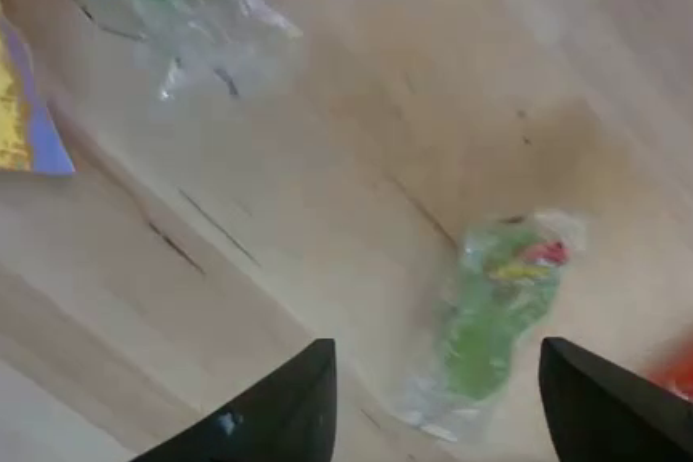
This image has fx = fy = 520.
how much distance between gripper fingers and the green sweet at (490, 320)
Answer in centimetres. Round it.
Answer:
Approx. 3 cm.
